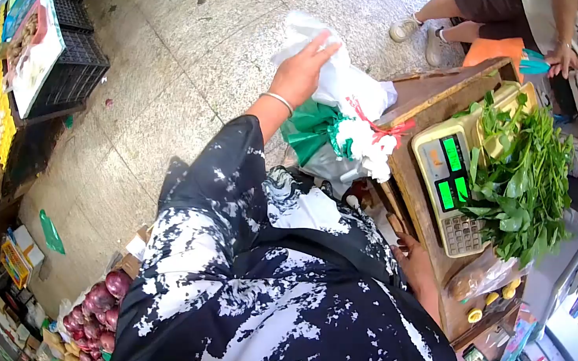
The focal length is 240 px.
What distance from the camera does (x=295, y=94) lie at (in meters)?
0.350

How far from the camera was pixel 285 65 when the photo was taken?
0.359 meters

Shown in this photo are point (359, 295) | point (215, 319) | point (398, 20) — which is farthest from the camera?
point (398, 20)

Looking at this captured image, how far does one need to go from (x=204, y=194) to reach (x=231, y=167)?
46mm

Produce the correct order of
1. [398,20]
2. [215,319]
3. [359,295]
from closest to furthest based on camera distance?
[215,319], [359,295], [398,20]

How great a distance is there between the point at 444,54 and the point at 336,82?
1.136 meters

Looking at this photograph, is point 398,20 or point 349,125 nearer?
point 349,125

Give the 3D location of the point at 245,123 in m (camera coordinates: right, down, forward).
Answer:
(-0.057, -0.075, 0.311)

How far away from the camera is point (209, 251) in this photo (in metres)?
0.206

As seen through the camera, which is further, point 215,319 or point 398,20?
point 398,20

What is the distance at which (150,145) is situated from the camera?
112.9 cm

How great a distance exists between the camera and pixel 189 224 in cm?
21.8

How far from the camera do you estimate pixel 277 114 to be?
34.0 cm

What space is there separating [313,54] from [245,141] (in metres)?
0.178

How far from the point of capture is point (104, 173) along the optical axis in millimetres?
1161

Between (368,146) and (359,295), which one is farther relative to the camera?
(368,146)

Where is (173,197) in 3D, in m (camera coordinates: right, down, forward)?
(-0.123, 0.016, 0.238)

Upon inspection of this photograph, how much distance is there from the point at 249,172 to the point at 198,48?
1027 millimetres

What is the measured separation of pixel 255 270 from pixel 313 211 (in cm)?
14.2

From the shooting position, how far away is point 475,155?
11.73 inches

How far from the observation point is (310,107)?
564 millimetres

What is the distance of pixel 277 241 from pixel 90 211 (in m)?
1.624

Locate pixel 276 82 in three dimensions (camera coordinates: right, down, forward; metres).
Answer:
(-0.020, -0.157, 0.365)
